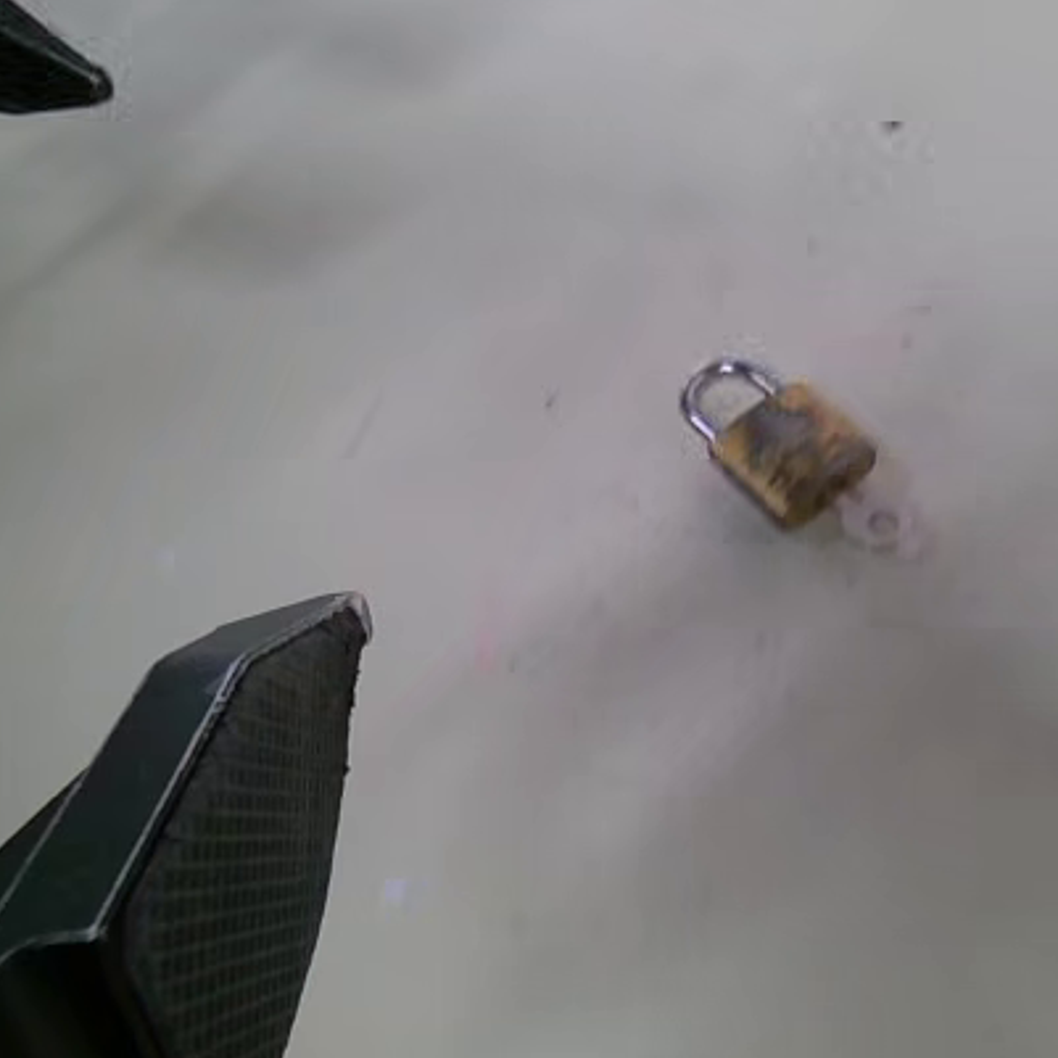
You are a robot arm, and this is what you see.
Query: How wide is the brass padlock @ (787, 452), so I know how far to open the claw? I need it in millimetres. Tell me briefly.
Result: Roughly 23 millimetres.
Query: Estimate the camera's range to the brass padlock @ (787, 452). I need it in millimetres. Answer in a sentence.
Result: The brass padlock @ (787, 452) sits about 195 millimetres away.
